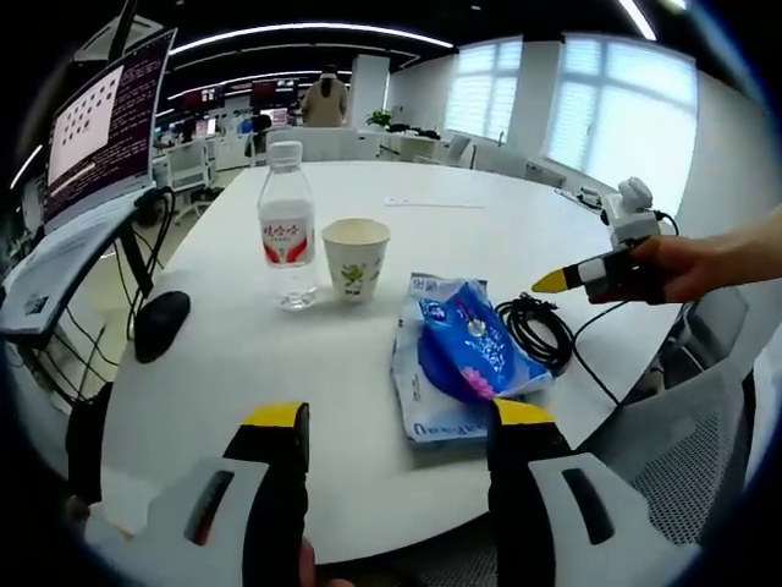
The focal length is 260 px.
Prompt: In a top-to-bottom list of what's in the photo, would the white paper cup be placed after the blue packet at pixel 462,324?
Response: No

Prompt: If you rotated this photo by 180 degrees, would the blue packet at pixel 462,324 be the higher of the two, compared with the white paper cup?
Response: Yes

